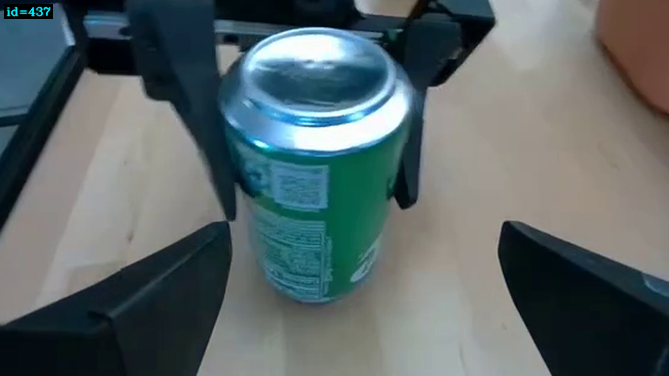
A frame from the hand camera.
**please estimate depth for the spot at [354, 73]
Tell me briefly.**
About 13.2 centimetres.

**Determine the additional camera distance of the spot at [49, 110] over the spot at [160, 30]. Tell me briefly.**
19.9 centimetres behind.

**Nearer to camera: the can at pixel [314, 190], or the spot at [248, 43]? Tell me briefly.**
The can at pixel [314, 190] is in front.

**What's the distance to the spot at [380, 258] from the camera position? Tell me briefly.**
Its depth is about 22.3 centimetres.

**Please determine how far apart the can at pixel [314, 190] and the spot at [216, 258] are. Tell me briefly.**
I get 4.2 centimetres.

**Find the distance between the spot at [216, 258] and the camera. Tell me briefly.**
That's 9.6 centimetres.

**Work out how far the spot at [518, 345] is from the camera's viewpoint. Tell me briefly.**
Roughly 18.8 centimetres.

